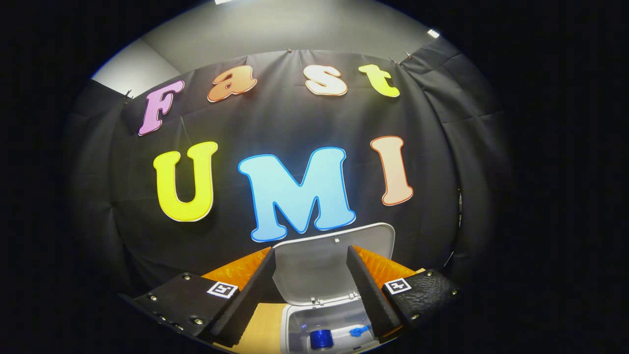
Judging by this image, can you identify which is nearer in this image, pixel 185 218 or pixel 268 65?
pixel 185 218

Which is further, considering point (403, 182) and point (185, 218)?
point (403, 182)

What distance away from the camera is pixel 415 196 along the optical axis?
0.530m

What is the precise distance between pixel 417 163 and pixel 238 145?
2.238ft

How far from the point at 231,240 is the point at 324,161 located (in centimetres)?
41.3

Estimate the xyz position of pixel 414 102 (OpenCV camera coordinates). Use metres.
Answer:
(0.508, -0.443, 0.554)

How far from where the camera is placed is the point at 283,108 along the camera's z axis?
1.593ft

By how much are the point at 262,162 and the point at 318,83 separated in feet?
1.375

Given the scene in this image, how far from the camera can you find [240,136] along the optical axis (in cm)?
45.6

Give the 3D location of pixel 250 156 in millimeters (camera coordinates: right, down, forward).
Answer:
(-189, -88, 454)

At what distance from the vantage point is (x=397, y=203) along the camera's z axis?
1.692ft

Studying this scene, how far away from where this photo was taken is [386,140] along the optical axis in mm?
527

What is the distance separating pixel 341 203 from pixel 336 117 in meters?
0.335

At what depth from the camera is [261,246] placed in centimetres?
42.9

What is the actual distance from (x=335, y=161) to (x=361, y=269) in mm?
418

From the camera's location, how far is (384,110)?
53.7 centimetres

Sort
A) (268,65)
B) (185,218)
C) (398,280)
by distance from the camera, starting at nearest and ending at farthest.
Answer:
(398,280)
(185,218)
(268,65)

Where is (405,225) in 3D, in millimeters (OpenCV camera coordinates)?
(371, 202, 518)

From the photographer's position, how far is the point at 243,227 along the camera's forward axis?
16.86 inches

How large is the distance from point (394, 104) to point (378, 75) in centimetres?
19.9

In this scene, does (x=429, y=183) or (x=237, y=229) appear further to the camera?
(x=429, y=183)

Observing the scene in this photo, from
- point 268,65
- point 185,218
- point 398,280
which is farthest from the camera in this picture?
point 268,65

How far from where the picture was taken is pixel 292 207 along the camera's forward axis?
45.1 centimetres
